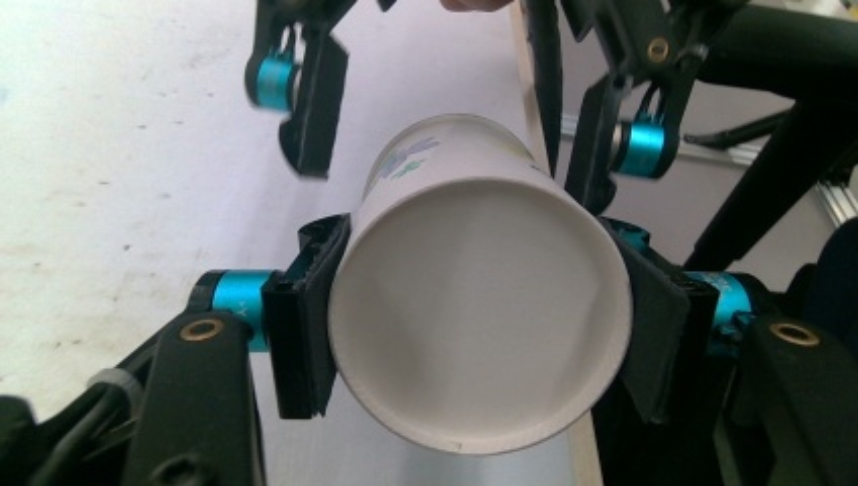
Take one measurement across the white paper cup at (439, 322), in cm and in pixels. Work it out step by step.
Actual size ≈ 5.2 cm
Opposite edges: (359, 400), (569, 198)
Size in the image = √((569 − 359)² + (400 − 198)²) = 291 px
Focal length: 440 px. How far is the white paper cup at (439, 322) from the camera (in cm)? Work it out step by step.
Depth = focal length × actual size ÷ size in the image = 440 × 5.2 ÷ 291 = 7.9 cm
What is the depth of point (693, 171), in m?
1.107
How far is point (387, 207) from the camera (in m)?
0.075
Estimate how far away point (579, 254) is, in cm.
7.6
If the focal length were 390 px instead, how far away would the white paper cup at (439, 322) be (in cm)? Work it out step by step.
Depth = focal length × actual size ÷ size in the image = 390 × 5.2 ÷ 291 = 7.0 cm
